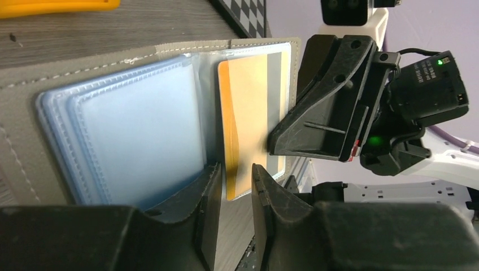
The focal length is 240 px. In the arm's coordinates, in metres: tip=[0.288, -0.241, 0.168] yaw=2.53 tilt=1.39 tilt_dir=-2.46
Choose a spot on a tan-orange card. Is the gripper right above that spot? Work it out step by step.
Tan-orange card: pixel (248, 113)
Where the gripper would land: (234, 166)
Offset right in the image: about -0.014 m (measured in the arm's xy plane; from this camera angle, the point appears right of the landing spot)
Offset up in the image: about 0.025 m
Image right, in the arm's axes = (cos(yaw), sin(yaw)) = (cos(2.53), sin(2.53)) = (-0.819, 0.574)
Image up, in the arm's axes = (-sin(yaw), cos(yaw)) = (-0.574, -0.819)
Move = offset right * image right + offset up * image up = -0.014 * (-0.819, 0.574) + 0.025 * (-0.574, -0.819) = (-0.003, -0.029) m
Goal = tip + move = (0.288, -0.241) + (-0.003, -0.029) = (0.285, -0.270) m
Length of the move = sqrt((-0.003)^2 + (-0.029)^2) = 0.029 m
Lined up (within 0.02 m)? 0.029 >= 0.02, so no
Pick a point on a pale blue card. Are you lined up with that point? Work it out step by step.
Pale blue card: pixel (141, 135)
Where the gripper would land: (234, 166)
Offset right in the image: about -0.067 m
Offset up in the image: about -0.002 m
Image right, in the arm's axes = (cos(yaw), sin(yaw)) = (cos(2.53), sin(2.53)) = (-0.819, 0.574)
Image up, in the arm's axes = (-sin(yaw), cos(yaw)) = (-0.574, -0.819)
Move = offset right * image right + offset up * image up = -0.067 * (-0.819, 0.574) + (-0.002) * (-0.574, -0.819) = (0.056, -0.037) m
Goal = tip + move = (0.288, -0.241) + (0.056, -0.037) = (0.344, -0.278) m
Length of the move = sqrt(0.056^2 + (-0.037)^2) = 0.067 m
Lined up (within 0.02 m)? 0.067 >= 0.02, so no
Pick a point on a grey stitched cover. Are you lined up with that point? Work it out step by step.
Grey stitched cover: pixel (34, 130)
Where the gripper would land: (234, 166)
Offset right in the image: about -0.099 m
Offset up in the image: about -0.009 m (measured in the arm's xy plane; from this camera angle, the point appears above the landing spot)
Image right, in the arm's axes = (cos(yaw), sin(yaw)) = (cos(2.53), sin(2.53)) = (-0.819, 0.574)
Image up, in the arm's axes = (-sin(yaw), cos(yaw)) = (-0.574, -0.819)
Move = offset right * image right + offset up * image up = -0.099 * (-0.819, 0.574) + (-0.009) * (-0.574, -0.819) = (0.086, -0.049) m
Goal = tip + move = (0.288, -0.241) + (0.086, -0.049) = (0.374, -0.290) m
Length of the move = sqrt(0.086^2 + (-0.049)^2) = 0.099 m
Lined up (within 0.02 m)? 0.099 >= 0.02, so no
